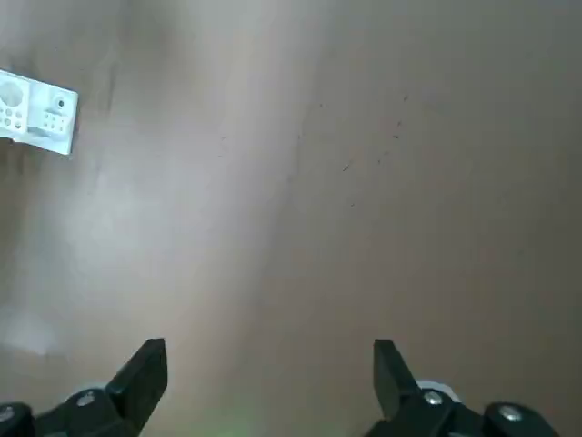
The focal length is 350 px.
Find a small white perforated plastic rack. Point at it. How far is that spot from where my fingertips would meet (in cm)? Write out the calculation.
Where the fingertips would meet: at (272, 343), depth ≈ 15.6 cm
Small white perforated plastic rack: at (37, 109), depth ≈ 52.8 cm
Forward = object depth - fingertip depth = 52.8 - 15.6 = 37.2 cm
Right of the fingertips ≈ -37.6 cm
Down from the fingertips ≈ -22.1 cm
Straight-line distance = √(forward² + right² + down²) = √(37.2² + (-37.6)² + (-22.1)²) = 57.3 cm
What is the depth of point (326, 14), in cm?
49.5
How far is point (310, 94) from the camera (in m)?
0.519
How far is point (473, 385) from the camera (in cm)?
59.0
